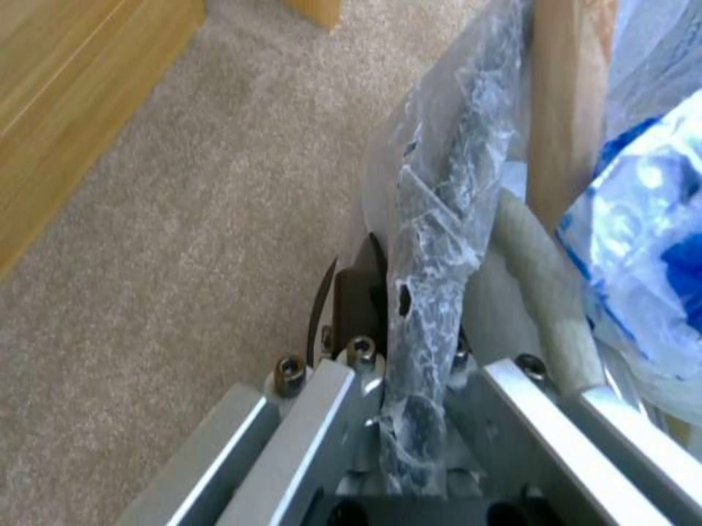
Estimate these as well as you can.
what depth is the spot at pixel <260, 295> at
38.9cm
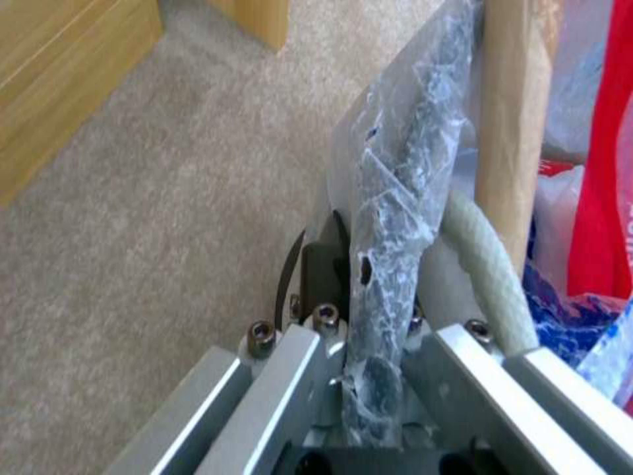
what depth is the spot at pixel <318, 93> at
48.5cm
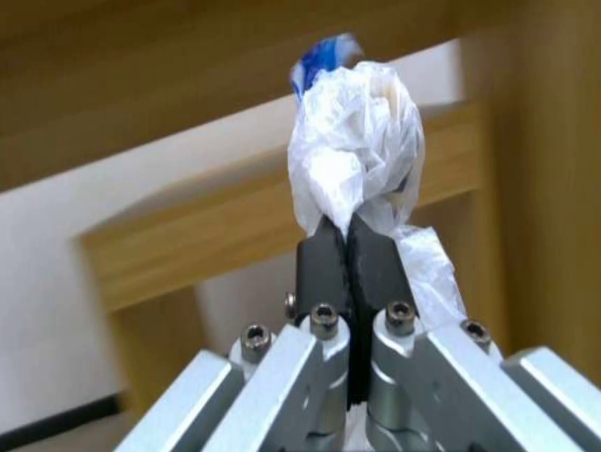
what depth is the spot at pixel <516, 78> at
47.2cm
